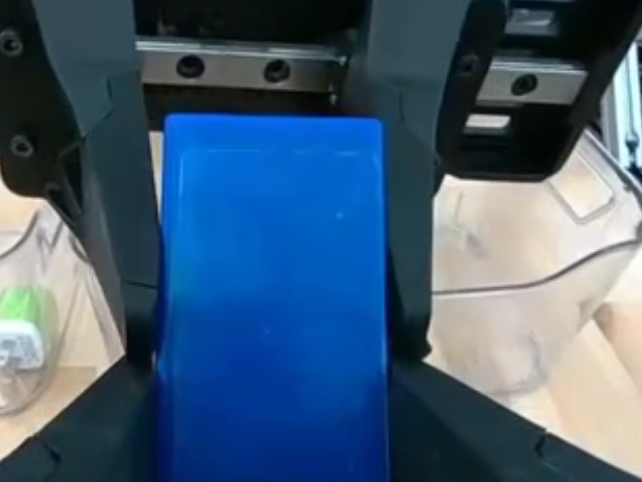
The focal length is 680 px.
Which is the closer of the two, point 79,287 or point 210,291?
point 210,291

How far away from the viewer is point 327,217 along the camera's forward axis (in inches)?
4.17

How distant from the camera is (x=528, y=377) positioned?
0.37 m

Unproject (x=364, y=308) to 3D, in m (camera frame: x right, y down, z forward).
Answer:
(0.006, 0.010, 0.102)

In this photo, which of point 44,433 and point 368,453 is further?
point 368,453

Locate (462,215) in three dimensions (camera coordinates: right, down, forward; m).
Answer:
(0.091, -0.017, 0.474)

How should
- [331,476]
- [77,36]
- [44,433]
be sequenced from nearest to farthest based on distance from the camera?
[44,433] → [331,476] → [77,36]

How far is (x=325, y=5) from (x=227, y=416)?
106 mm

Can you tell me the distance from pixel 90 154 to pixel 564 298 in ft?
0.84

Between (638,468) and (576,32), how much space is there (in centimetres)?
24.0

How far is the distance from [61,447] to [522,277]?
38.3 cm

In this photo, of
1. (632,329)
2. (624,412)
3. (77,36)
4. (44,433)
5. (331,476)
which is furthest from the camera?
(632,329)

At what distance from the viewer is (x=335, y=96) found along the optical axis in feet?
0.56

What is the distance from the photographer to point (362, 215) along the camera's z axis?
107 mm

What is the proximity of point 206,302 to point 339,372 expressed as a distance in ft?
0.07

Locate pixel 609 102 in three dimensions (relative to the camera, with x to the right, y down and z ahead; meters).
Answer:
(0.215, -0.105, 0.560)

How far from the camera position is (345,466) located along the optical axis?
95 millimetres

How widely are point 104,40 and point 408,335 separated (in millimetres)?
78

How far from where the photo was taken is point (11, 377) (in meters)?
0.32

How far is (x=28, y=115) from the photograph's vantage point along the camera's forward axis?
14.2 cm

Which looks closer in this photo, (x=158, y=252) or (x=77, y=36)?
(x=158, y=252)

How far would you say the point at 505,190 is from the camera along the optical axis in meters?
0.47

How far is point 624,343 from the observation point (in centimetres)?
40.0
